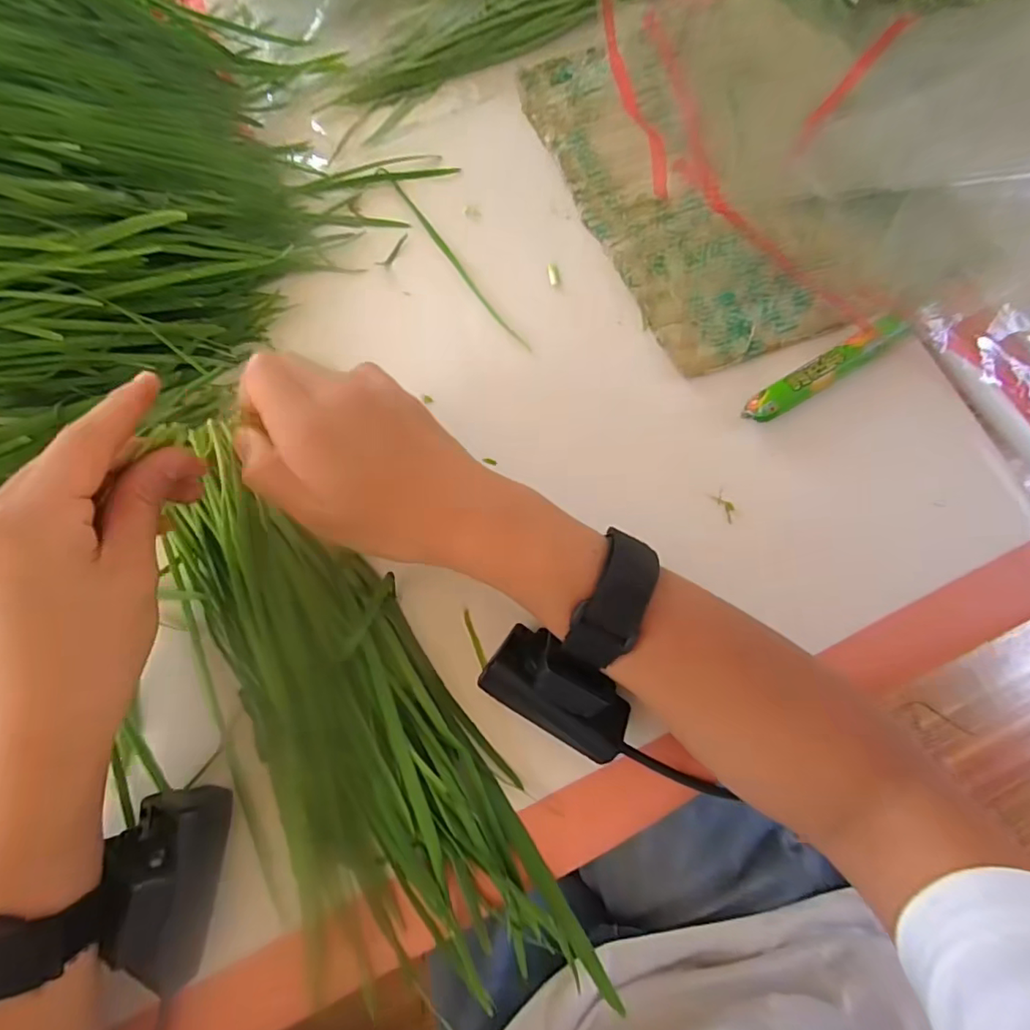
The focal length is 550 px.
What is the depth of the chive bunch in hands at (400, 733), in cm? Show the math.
Edges: (214, 416), (486, 1013)
True span ≈ 31.4 cm
Span in pixels = sqrt((486 - 214)^2 + (1013 - 416)^2) = 656 px
Distance from the camera = focal length * true span / span in pixels = 550 * 31.4 / 656 = 26.3 cm
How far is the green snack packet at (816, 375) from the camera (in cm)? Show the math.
Edges: (747, 418), (903, 321)
True span ≈ 10.8 cm
Span in pixels = sqrt((903 - 747)^2 + (418 - 321)^2) = 184 px
Distance from the camera = focal length * true span / span in pixels = 550 * 10.8 / 184 = 32.3 cm
